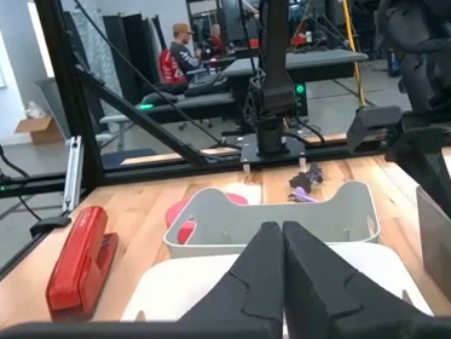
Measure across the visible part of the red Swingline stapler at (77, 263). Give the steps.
Real span: about 5.7 cm
Endpoints: (59, 257), (107, 275)
Span in pixels = sqrt((107 - 59)^2 + (275 - 257)^2) = 51 px
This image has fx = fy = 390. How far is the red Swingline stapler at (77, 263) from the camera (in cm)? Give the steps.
Depth = focal length * real span / span in pixels = 390 * 5.7 / 51 = 43.6 cm
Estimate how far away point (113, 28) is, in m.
3.401
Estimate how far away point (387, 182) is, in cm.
62.2
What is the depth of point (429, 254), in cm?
38.1
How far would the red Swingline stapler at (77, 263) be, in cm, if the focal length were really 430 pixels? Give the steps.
Depth = focal length * real span / span in pixels = 430 * 5.7 / 51 = 48.1 cm
